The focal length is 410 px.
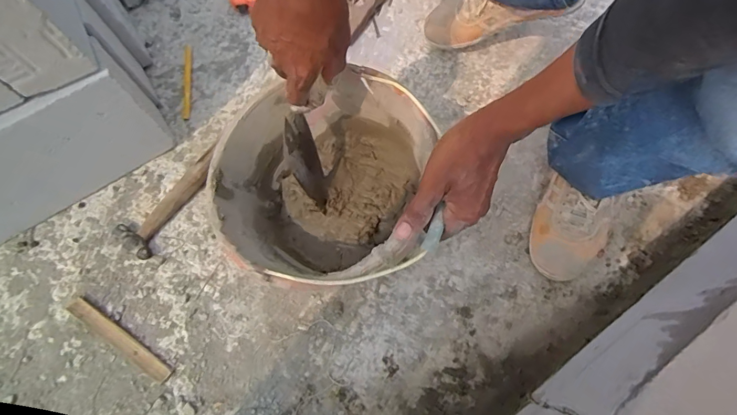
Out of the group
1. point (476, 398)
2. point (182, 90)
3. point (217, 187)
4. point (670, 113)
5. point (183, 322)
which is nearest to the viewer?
point (670, 113)

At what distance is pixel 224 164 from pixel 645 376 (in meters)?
0.501

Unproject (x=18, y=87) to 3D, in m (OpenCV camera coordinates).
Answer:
(-0.434, -0.148, 0.513)

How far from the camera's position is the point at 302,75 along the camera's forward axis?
398 mm

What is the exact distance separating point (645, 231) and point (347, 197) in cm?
46.1

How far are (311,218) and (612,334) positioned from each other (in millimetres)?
419

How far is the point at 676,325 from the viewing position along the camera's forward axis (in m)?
0.408

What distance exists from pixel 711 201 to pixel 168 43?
0.996 m

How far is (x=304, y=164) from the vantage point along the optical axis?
53.3 cm

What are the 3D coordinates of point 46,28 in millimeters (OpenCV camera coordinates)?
(-369, -205, 475)

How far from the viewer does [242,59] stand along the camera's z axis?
2.633 feet

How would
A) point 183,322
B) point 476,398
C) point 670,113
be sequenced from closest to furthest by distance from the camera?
1. point 670,113
2. point 476,398
3. point 183,322

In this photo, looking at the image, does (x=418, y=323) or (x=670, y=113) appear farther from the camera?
(x=418, y=323)

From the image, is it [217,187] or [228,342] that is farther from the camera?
[228,342]

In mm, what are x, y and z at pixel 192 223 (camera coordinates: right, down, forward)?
(-291, 26, 685)

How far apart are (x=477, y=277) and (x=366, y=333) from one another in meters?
0.189

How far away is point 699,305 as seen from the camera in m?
0.415

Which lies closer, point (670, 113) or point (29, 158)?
point (670, 113)

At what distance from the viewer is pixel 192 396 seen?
586 millimetres

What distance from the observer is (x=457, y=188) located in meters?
0.380

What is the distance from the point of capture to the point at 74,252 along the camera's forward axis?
666 millimetres

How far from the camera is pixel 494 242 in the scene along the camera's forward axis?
64.7cm

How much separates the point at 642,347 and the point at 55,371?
2.498ft
